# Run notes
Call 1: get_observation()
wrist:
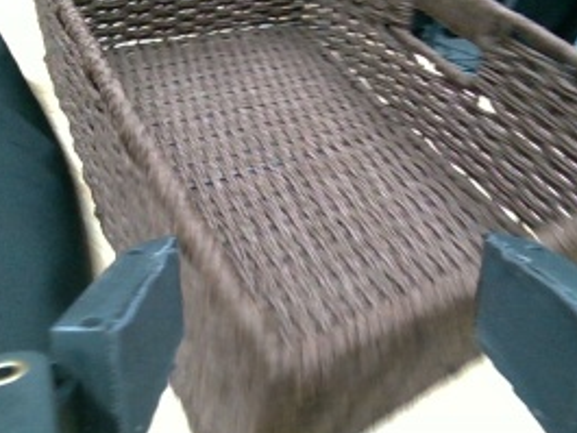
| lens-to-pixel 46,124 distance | 0.34 m. |
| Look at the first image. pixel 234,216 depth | 0.31 m. |
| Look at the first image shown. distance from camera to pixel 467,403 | 0.24 m. |
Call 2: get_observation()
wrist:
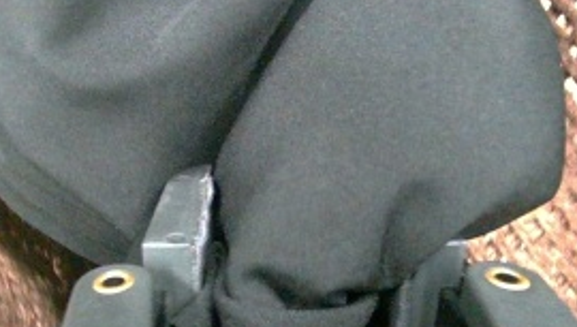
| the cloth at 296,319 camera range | 0.07 m. |
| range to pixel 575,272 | 0.22 m. |
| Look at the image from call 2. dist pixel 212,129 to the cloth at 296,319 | 0.04 m. |
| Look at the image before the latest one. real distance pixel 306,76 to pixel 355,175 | 0.14 m. |
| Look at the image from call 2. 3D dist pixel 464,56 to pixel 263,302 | 0.05 m. |
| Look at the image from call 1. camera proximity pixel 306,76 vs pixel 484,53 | Pixel 484,53. |
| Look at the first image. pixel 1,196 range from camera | 0.27 m. |
